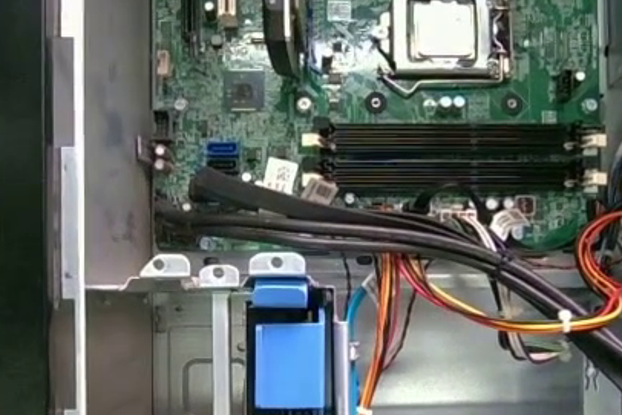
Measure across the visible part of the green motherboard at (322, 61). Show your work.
Actual span ≈ 24.4 cm
Opposite edges: (153, 61), (598, 61)
Span in pixels = 598 − 153 = 445 px
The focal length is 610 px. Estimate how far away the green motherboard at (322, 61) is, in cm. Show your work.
Distance = focal length × actual span ÷ span in pixels = 610 × 24.4 ÷ 445 = 33.4 cm
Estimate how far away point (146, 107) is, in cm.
31.7
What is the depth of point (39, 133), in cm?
16.8
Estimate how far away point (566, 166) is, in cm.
32.8
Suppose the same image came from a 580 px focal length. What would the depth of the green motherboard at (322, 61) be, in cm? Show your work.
Distance = focal length × actual span ÷ span in pixels = 580 × 24.4 ÷ 445 = 31.8 cm
